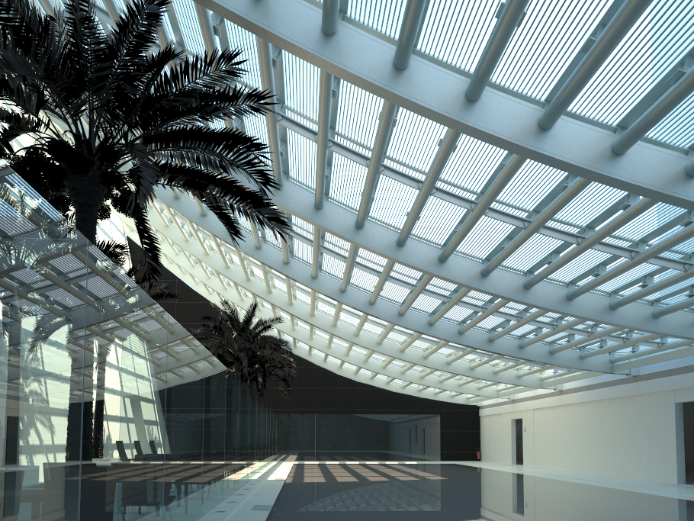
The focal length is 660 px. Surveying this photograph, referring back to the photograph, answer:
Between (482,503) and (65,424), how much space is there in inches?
392

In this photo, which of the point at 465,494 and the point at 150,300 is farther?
the point at 465,494

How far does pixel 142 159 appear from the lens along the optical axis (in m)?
7.49

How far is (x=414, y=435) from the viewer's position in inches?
1430

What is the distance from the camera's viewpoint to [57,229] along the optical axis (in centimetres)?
437

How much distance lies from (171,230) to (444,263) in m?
15.4

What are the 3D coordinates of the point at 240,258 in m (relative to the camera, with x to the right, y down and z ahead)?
(-3.68, -0.02, 23.43)

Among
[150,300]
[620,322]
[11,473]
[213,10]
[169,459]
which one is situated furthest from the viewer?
[620,322]

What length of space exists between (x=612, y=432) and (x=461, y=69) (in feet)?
55.6

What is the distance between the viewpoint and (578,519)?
9.87 m

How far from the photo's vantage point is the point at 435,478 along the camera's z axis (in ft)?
67.8

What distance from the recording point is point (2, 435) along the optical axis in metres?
3.39

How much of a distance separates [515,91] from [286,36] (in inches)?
113

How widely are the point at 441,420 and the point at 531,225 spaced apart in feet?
93.4

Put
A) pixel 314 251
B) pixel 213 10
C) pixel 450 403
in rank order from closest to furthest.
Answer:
pixel 213 10 → pixel 314 251 → pixel 450 403

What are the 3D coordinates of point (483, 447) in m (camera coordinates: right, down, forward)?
(7.89, 10.68, 37.20)

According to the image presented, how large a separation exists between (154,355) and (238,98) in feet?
11.9

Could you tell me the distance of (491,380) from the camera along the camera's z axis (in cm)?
2602

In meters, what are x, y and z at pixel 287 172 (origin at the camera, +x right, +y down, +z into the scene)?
(-1.25, -1.81, 14.70)

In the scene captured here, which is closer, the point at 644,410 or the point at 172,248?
the point at 644,410

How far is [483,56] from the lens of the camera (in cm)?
782

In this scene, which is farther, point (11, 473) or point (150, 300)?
point (150, 300)

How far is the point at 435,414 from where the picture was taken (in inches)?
1496
